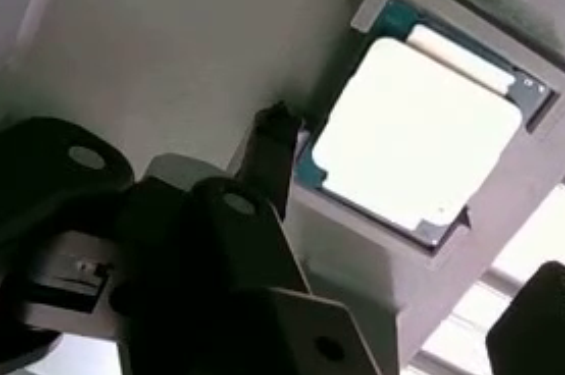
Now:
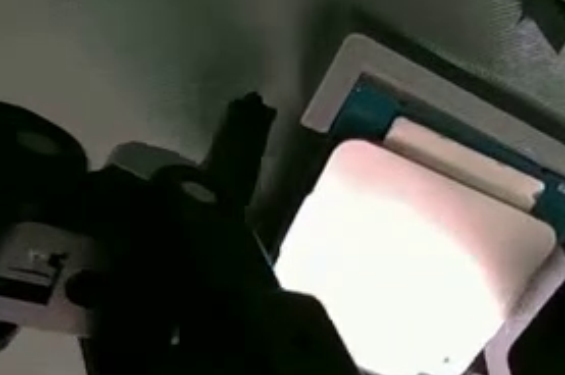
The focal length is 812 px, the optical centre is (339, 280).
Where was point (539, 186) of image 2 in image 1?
[511, 79]
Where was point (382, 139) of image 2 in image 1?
[405, 39]
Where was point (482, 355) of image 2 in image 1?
[466, 209]
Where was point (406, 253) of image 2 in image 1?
[418, 123]
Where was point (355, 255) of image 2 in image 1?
[382, 123]
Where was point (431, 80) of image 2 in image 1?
out of view
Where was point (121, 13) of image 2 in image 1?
out of view
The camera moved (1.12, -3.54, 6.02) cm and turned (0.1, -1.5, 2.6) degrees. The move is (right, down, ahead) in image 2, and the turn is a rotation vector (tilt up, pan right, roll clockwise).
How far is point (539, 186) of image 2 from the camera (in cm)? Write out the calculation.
Match in image 1: (511, 79)
Lens distortion: small
With the camera's turn undone = (511, 79) rotated by (-0.1, 1.5, -2.6) degrees = (524, 71)
Shift in y = 71 − 186 = -115 px
Pixels from centre = 71 − 280 = -209 px
Depth = (focal length × move down − pixels from centre × move ahead) ÷ shift = (812 × (-3.54) − (-209) × 6.02) ÷ (-115) = (-2874.48 − (-1258.18)) ÷ (-115) = -1616.3 ÷ (-115) = 14.1 cm
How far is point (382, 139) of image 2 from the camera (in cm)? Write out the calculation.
Match in image 1: (405, 39)
Lens distortion: small
With the camera's turn undone = (405, 39) rotated by (-0.1, 1.5, -2.6) degrees = (415, 37)
Shift in y = 37 − 139 = -102 px
Pixels from centre = 37 − 280 = -243 px
Depth = (focal length × move down − pixels from centre × move ahead) ÷ shift = (812 × (-3.54) − (-243) × 6.02) ÷ (-102) = (-2874.48 − (-1462.86)) ÷ (-102) = -1411.62 ÷ (-102) = 13.8 cm
